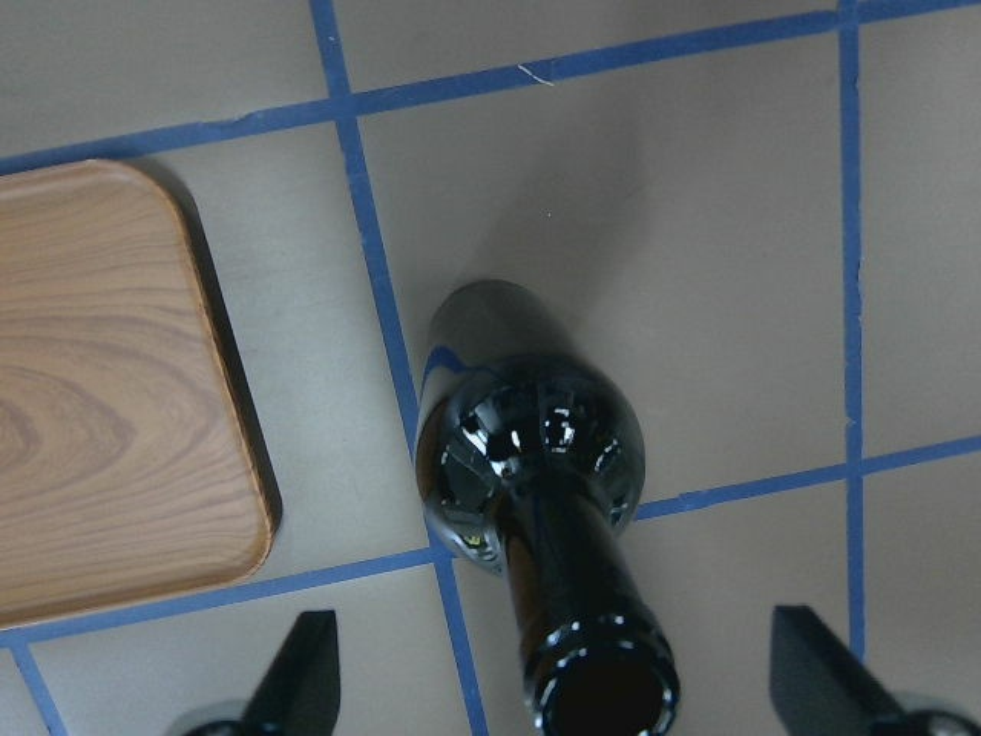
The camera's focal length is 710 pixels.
Aligning with the bottle near (529, 445). Lateral correction? Vertical correction, in metres? Count right and down as positive.
-0.003, -0.032
Horizontal alignment with the tray near (138, 486) requires moving which way, left or right?
left
